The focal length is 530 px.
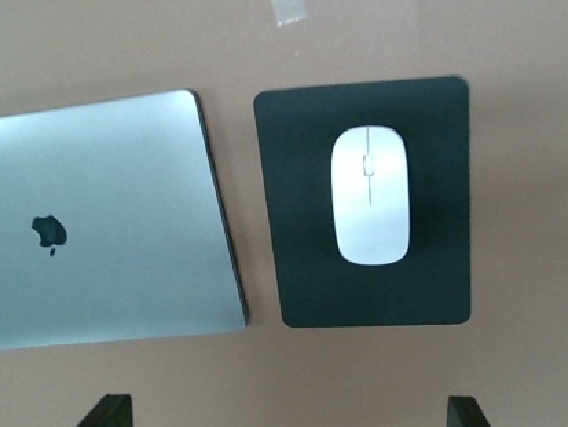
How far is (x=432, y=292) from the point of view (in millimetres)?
440

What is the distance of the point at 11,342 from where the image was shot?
527 millimetres

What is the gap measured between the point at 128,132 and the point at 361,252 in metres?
0.208

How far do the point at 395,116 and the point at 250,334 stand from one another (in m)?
0.232

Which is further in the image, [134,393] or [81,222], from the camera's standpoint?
[134,393]

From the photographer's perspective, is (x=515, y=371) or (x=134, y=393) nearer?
(x=515, y=371)

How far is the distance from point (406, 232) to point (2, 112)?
1.131ft

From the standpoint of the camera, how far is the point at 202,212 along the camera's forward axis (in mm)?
442

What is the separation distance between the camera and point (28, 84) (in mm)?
442

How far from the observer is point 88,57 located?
42.5cm

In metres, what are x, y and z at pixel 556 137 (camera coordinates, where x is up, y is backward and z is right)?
(0.057, -0.381, 0.203)

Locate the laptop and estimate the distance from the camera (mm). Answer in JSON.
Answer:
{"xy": [66, 222], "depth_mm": 467}

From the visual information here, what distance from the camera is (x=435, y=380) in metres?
0.469

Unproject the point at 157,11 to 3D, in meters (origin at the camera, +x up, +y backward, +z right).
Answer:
(0.151, -0.404, -0.094)

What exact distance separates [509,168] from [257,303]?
0.784ft

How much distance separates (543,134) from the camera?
0.382m

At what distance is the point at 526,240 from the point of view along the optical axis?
1.350 ft

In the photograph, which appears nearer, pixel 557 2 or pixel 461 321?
pixel 557 2
